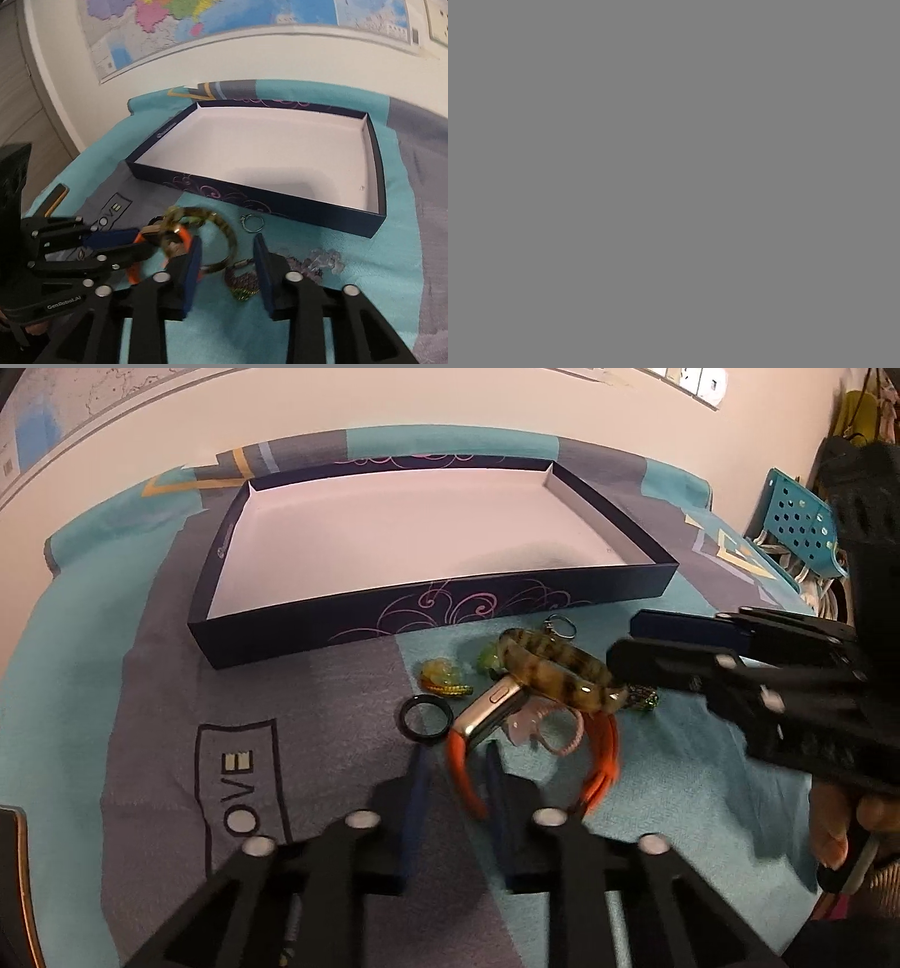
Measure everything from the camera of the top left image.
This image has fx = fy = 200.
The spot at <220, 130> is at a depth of 12 inches.
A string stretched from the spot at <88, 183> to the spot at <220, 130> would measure 10 inches.
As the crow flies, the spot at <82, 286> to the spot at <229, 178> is 7 inches.
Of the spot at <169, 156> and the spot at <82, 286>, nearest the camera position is the spot at <82, 286>.
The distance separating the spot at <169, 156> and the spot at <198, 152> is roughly 2 inches.
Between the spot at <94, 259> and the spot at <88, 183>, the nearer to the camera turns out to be the spot at <94, 259>.
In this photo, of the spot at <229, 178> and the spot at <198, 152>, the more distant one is the spot at <198, 152>.
